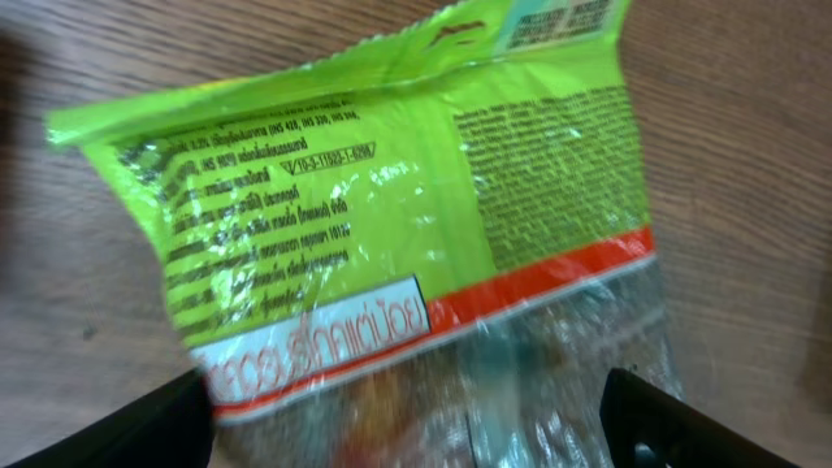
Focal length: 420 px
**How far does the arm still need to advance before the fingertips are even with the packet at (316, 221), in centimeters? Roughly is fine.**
3 centimeters

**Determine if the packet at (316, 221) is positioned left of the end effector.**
yes

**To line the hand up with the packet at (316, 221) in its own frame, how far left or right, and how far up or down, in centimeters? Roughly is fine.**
left: 2 centimeters; up: 3 centimeters

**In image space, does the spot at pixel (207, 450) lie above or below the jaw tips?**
below

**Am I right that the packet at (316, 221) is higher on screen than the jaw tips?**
yes

